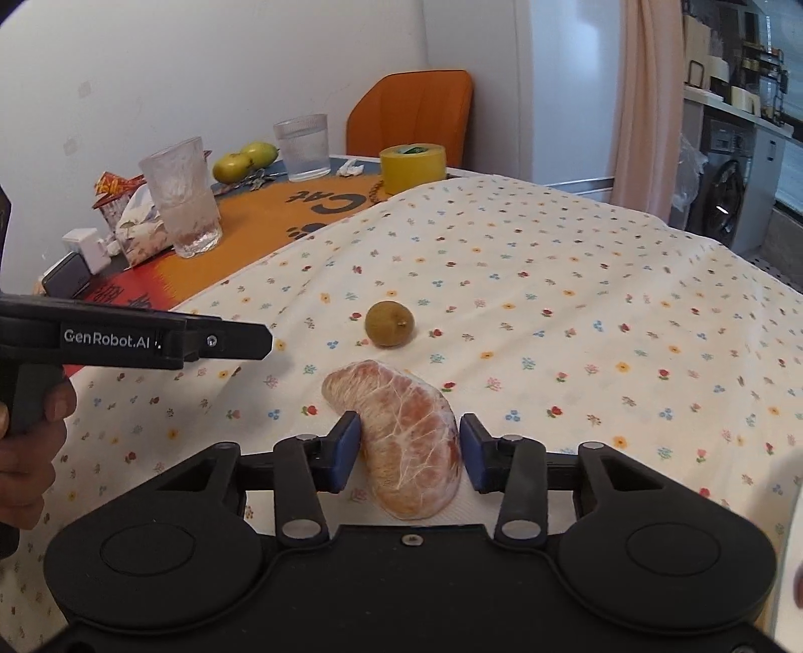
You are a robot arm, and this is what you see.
[request] Poking the fridge seen at (545, 64) so it moves away from the image's vertical centre line: left or right side?
[reply] Left
[request] If a depth map placed the yellow tape roll seen at (408, 166) at the distance where the small round yellow-brown fruit seen at (389, 320) really is, would the mapped distance for the yellow tape roll seen at (408, 166) be too low or too high?
[reply] Too low
[request] Suppose the picture is drawn on a screen starting at its bottom row. Which shows up first, the small round yellow-brown fruit seen at (389, 320) or the yellow tape roll seen at (408, 166)?
[reply] The small round yellow-brown fruit
